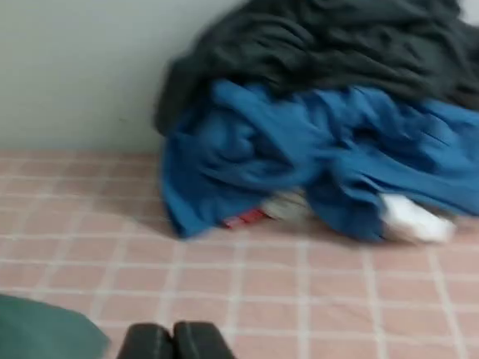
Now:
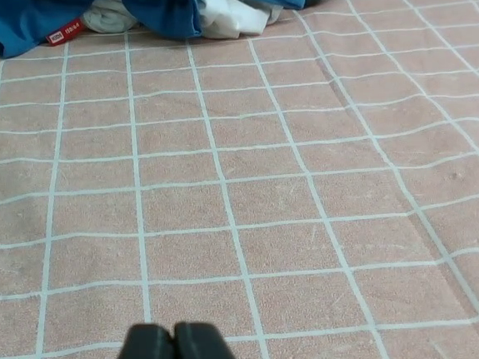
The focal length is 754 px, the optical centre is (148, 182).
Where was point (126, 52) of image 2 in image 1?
[301, 246]
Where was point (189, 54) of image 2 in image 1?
[366, 256]
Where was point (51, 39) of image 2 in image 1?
[228, 222]
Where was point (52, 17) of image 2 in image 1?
[234, 204]
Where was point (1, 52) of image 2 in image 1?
[181, 233]
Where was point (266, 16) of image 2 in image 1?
[450, 225]
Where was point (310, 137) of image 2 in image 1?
out of view
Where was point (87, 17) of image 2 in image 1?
[266, 205]
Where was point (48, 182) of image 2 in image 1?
out of view
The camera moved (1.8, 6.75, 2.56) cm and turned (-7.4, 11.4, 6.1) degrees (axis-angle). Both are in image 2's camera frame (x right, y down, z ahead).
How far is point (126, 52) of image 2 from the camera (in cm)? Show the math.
Match in image 1: (301, 246)
Lens distortion: small
With the camera's turn undone = (301, 246) rotated by (7.4, -11.4, -6.1) degrees = (150, 140)
Shift in y = 140 - 52 = 88 px
Pixels from centre = 140 - 182 = -42 px
Depth = (focal length * move down - pixels from centre * move ahead) / shift = (754 * 6.75 - (-42) * 2.56) / 88 = (5089.5 - (-107.52)) / 88 = 5197.02 / 88 = 59.1 cm
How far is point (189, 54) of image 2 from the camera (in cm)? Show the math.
Match in image 1: (366, 256)
Lens distortion: small
With the camera's turn undone = (366, 256) rotated by (7.4, -11.4, -6.1) degrees = (211, 142)
Shift in y = 142 - 54 = 88 px
Pixels from centre = 142 - 182 = -40 px
Depth = (focal length * move down - pixels from centre * move ahead) / shift = (754 * 6.75 - (-40) * 2.56) / 88 = (5089.5 - (-102.4)) / 88 = 5191.9 / 88 = 59.0 cm
